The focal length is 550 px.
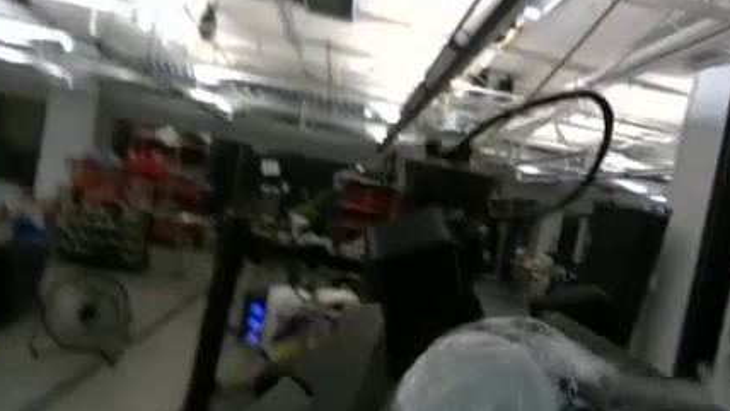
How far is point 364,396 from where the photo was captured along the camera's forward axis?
0.073m

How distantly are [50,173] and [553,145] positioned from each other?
15.308 feet

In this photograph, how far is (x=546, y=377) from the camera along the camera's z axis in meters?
0.078

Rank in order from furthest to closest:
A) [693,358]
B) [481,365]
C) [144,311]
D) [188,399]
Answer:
[144,311] → [188,399] → [693,358] → [481,365]

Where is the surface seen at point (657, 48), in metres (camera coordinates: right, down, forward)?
(2.109, -1.134, 3.848)

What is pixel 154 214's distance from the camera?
5.593 metres

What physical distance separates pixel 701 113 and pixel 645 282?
128.0 centimetres

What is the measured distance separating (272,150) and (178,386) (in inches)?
105.54

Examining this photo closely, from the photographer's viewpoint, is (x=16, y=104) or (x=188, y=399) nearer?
(x=188, y=399)

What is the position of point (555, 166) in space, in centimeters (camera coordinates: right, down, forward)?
(188.8, -38.9, 534.8)

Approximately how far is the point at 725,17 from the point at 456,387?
4.191m

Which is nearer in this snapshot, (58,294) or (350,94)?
(58,294)

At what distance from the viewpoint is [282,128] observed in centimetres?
561.8

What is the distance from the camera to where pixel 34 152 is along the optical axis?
207.71 inches

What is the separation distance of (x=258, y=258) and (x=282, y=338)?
32.1 centimetres

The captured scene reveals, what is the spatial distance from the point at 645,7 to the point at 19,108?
5.177m

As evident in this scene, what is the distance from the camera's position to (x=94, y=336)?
3.847 m

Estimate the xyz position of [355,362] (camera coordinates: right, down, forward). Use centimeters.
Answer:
(-0.1, 2.3, 8.0)

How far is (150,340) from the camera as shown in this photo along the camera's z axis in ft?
13.939

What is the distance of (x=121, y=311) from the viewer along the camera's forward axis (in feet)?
12.854

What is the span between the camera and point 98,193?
214.26 inches

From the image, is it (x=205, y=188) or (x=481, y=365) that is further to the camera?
(x=205, y=188)

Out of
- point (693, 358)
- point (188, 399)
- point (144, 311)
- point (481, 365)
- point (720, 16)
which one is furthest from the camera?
point (144, 311)
